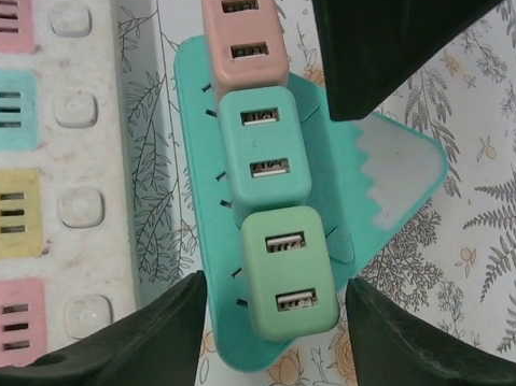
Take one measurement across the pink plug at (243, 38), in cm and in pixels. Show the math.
Real span: about 2.6 cm
Endpoints: (208, 44), (281, 32)
Span in pixels = sqrt((281 - 208)^2 + (44 - 32)^2) = 74 px
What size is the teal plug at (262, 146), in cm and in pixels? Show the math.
Real span: about 4.0 cm
Endpoints: (251, 90), (275, 207)
Span in pixels = sqrt((275 - 251)^2 + (207 - 90)^2) = 119 px
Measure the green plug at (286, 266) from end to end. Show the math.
Real span: about 4.0 cm
Endpoints: (276, 209), (299, 337)
Span in pixels = sqrt((299 - 276)^2 + (337 - 209)^2) = 130 px
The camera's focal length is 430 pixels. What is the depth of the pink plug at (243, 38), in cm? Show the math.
Distance from the camera = focal length * real span / span in pixels = 430 * 2.6 / 74 = 15.1 cm
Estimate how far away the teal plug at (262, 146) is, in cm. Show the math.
Distance from the camera = focal length * real span / span in pixels = 430 * 4.0 / 119 = 14.5 cm
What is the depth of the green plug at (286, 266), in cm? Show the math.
Distance from the camera = focal length * real span / span in pixels = 430 * 4.0 / 130 = 13.2 cm
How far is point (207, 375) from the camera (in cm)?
19.1
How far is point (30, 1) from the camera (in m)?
0.176
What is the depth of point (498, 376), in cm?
6.3
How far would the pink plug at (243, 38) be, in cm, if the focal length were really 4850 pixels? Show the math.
Distance from the camera = focal length * real span / span in pixels = 4850 * 2.6 / 74 = 170.4 cm
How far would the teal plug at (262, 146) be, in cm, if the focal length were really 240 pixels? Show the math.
Distance from the camera = focal length * real span / span in pixels = 240 * 4.0 / 119 = 8.1 cm
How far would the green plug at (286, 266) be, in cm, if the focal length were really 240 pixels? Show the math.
Distance from the camera = focal length * real span / span in pixels = 240 * 4.0 / 130 = 7.4 cm
